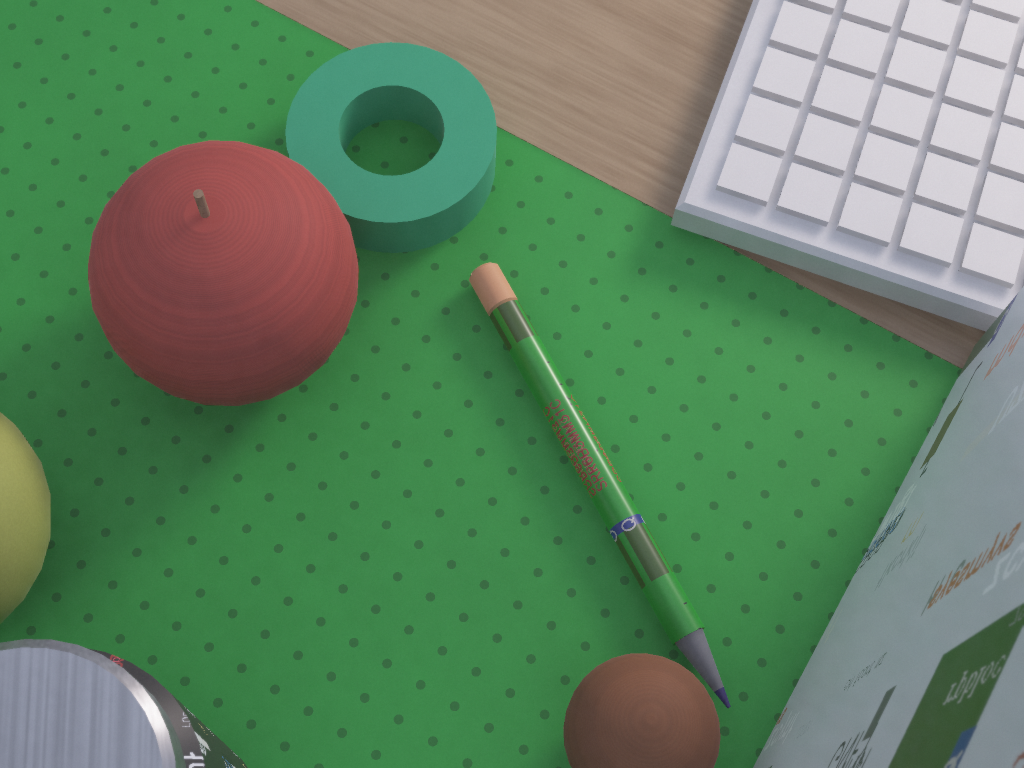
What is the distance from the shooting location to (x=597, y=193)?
441 millimetres

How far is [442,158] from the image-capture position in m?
0.422

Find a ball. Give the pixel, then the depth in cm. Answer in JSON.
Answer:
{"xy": [641, 717], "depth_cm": 34.0}

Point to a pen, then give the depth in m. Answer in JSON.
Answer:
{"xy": [597, 473], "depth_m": 0.395}

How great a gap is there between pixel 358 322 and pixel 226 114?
0.085 meters

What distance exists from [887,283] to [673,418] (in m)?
0.077

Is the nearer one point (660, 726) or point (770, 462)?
point (660, 726)

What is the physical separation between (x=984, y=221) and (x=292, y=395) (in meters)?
0.214

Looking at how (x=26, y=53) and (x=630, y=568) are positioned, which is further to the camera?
(x=26, y=53)

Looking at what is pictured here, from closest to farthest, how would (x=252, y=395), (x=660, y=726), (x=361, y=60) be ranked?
(x=660, y=726)
(x=252, y=395)
(x=361, y=60)

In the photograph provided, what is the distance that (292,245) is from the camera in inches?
14.25

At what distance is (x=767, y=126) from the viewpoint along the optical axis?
0.432 metres

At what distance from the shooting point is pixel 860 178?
1.404 ft

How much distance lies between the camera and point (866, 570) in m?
0.374

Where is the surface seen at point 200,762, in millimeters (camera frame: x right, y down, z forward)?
(-60, 73, 271)

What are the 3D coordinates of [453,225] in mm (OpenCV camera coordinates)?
(-18, -48, 428)

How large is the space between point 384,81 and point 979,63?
0.187 m

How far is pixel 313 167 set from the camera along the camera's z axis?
419 mm

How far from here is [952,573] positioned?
0.250 metres
